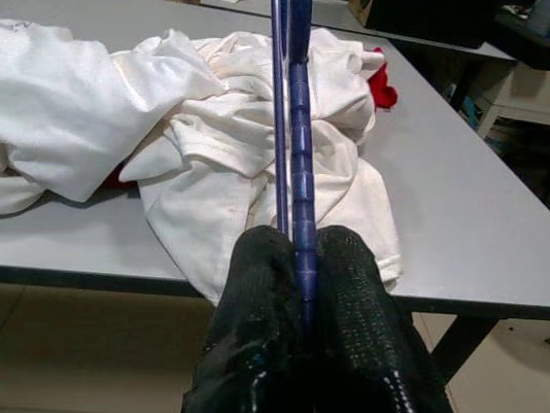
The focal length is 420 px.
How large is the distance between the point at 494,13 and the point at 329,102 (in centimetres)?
79.4

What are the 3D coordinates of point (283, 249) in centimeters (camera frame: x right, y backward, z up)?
(0.2, -8.2, -0.9)

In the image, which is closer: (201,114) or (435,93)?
(201,114)

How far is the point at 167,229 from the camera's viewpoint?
0.919 ft

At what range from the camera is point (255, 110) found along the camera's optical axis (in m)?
0.279

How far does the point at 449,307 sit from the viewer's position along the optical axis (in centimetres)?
31.2

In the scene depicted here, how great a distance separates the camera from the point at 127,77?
302mm

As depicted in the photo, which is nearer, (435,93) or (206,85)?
(206,85)

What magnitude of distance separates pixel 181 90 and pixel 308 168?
0.239 meters

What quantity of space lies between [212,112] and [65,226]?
12.9 cm

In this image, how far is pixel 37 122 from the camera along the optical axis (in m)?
0.282

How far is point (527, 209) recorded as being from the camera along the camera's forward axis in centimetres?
42.7

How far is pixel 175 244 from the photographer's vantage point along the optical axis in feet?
0.901

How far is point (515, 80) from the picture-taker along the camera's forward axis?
3.213 feet

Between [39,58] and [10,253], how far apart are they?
14.1cm

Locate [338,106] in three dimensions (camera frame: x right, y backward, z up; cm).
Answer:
(5.1, -33.4, 7.9)

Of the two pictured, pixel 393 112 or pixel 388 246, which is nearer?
pixel 388 246

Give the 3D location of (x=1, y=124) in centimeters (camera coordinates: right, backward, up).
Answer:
(-18.4, -28.0, 5.6)

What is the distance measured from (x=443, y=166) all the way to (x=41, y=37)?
39.8 centimetres

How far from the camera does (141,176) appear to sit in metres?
0.301

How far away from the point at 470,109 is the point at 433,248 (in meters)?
0.888
